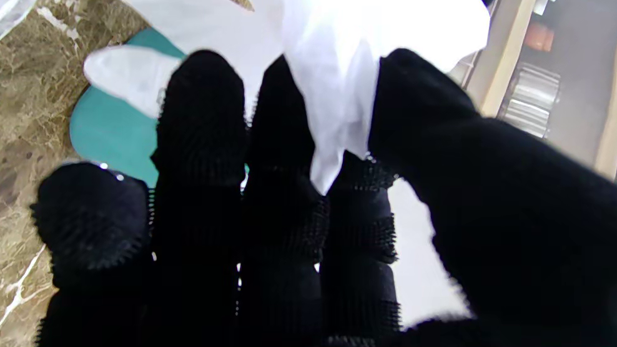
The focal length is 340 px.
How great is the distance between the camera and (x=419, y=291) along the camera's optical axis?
595mm

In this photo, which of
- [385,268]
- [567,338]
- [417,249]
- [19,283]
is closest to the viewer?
[567,338]

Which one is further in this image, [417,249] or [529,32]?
[529,32]

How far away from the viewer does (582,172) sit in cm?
5.7

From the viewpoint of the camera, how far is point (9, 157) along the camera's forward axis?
0.785 feet

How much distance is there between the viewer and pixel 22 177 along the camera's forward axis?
258 millimetres

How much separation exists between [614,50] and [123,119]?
94.2 centimetres

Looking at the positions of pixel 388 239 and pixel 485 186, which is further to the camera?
pixel 388 239

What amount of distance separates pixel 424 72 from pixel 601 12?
987mm

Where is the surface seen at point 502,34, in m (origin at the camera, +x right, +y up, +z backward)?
(0.399, 0.288, -0.750)

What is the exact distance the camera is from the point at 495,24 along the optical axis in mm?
757

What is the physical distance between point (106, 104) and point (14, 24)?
3.39 inches

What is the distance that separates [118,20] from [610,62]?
908mm

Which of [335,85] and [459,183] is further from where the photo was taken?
[335,85]

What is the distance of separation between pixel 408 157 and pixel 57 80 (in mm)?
290

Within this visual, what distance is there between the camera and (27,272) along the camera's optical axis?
1.024ft

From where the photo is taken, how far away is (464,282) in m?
0.064

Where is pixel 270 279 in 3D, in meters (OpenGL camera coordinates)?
(-0.010, -0.027, -0.086)

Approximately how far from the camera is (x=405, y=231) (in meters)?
0.618

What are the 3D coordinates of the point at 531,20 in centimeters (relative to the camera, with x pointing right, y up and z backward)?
(46.8, 32.5, -77.0)

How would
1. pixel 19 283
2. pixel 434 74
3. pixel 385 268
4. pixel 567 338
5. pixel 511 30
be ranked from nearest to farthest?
1. pixel 567 338
2. pixel 434 74
3. pixel 385 268
4. pixel 19 283
5. pixel 511 30

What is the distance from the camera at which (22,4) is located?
19.3cm

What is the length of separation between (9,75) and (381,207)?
0.859 feet
